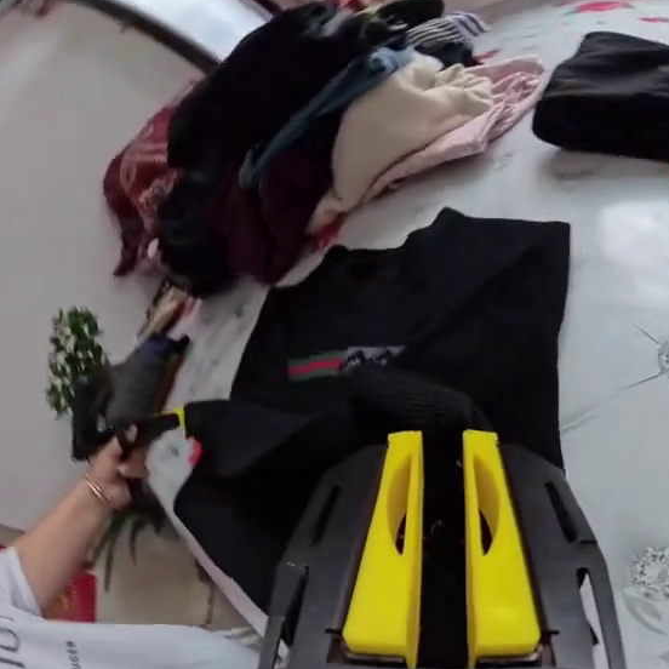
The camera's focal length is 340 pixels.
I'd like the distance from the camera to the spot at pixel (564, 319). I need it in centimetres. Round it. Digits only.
26
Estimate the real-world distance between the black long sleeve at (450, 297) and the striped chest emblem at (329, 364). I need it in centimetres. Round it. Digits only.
18
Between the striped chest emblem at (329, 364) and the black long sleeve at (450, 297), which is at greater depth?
striped chest emblem
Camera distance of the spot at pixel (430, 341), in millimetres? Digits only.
336
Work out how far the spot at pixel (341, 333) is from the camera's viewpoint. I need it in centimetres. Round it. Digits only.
46
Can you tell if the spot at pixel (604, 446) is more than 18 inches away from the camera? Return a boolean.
False
